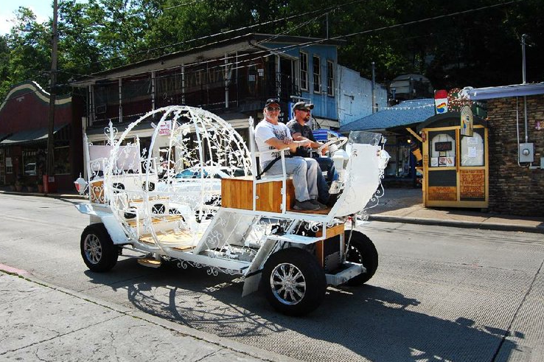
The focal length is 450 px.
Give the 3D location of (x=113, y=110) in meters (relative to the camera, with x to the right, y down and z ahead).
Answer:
(-9.79, -4.31, 27.43)

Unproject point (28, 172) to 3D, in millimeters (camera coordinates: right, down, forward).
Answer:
(-17142, -569, 31244)

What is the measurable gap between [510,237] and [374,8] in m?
22.5

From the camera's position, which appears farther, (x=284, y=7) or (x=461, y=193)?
(x=284, y=7)

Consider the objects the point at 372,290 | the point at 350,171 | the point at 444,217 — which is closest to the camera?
the point at 350,171

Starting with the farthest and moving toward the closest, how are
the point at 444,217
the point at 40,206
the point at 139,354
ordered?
the point at 40,206 > the point at 444,217 > the point at 139,354

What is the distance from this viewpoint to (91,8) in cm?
3727

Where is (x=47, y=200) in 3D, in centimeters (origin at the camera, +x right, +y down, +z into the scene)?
(-1067, 91, 2111)

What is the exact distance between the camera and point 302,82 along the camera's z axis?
21.7 metres

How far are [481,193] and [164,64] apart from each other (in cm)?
1654

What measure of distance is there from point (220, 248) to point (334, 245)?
59.7 inches

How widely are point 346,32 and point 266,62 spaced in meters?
9.35

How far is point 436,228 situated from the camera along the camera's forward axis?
11539 mm

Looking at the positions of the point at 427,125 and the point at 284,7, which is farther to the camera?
the point at 284,7

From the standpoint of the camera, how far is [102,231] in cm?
682

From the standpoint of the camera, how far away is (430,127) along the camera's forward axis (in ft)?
45.8

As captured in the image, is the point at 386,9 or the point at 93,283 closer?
the point at 93,283

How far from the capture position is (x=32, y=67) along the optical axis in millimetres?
36359

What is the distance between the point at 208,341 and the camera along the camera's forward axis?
420 centimetres

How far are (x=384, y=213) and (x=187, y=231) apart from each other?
25.6ft

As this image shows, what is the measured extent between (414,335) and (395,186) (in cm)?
1844

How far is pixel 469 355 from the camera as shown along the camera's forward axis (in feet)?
13.1

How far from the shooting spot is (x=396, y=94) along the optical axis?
106ft
